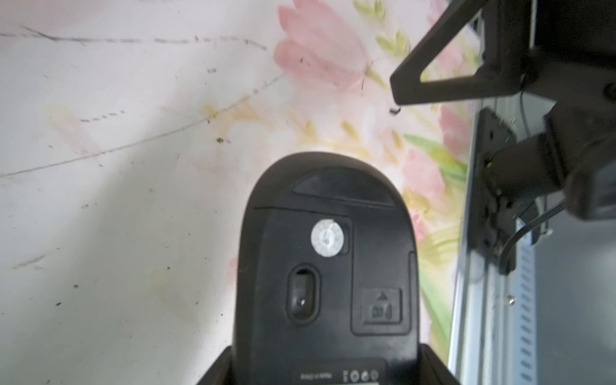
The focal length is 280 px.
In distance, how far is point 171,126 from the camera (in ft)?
0.617

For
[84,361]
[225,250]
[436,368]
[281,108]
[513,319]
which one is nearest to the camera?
[436,368]

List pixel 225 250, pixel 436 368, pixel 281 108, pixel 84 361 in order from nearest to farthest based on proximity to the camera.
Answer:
pixel 436 368
pixel 84 361
pixel 225 250
pixel 281 108

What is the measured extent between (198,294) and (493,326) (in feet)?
0.922

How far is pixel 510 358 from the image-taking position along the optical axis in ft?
0.866

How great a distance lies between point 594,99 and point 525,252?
0.271 m

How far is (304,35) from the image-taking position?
265 mm

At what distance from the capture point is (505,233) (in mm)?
300

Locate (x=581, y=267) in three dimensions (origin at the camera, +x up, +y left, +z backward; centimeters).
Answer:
(-10.3, -40.2, -38.1)

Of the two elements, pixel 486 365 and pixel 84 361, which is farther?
pixel 486 365

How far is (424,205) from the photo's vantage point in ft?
0.899

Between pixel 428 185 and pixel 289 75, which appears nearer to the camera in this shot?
pixel 289 75

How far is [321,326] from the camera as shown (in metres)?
0.076

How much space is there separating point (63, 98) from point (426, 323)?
29.3cm

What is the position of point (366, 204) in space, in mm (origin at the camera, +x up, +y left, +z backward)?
(-4, -19, -87)

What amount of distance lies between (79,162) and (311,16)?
0.736ft

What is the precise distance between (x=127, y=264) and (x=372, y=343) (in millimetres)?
139

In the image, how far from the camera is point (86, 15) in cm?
18.5

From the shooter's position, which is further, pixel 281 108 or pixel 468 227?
pixel 468 227

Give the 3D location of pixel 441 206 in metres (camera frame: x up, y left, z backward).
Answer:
(-0.014, -0.142, -0.286)

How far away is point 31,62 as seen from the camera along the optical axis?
0.166m

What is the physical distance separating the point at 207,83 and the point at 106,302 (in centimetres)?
14.3

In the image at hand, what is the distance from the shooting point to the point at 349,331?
0.252 ft
